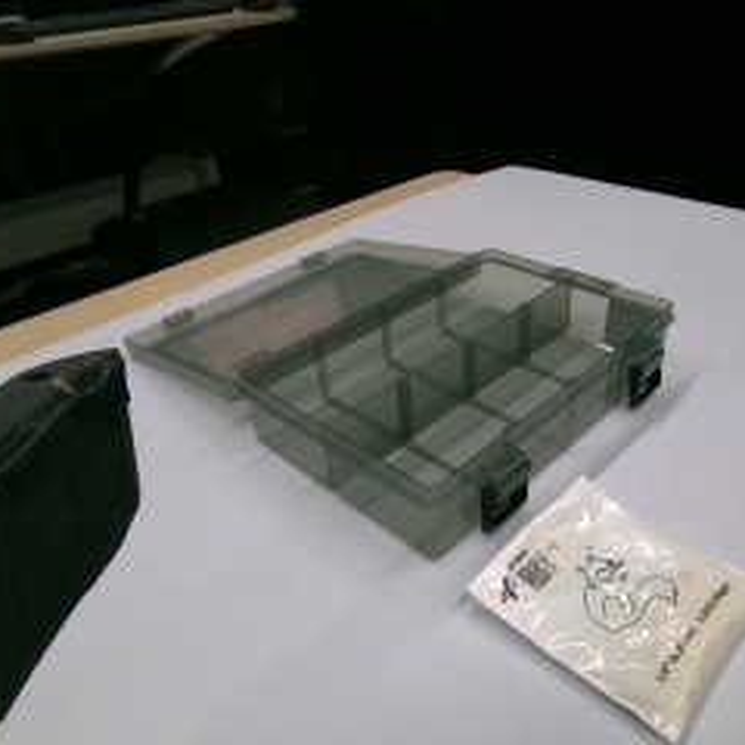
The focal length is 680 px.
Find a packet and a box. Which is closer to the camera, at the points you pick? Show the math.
Packet: at (641, 613), depth ≈ 24.2 cm
Box: at (429, 364), depth ≈ 32.9 cm
Depths: 24.2 < 32.9
Closer: packet
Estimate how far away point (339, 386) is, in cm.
38.0
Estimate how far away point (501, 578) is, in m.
0.256
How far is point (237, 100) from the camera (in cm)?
114.7
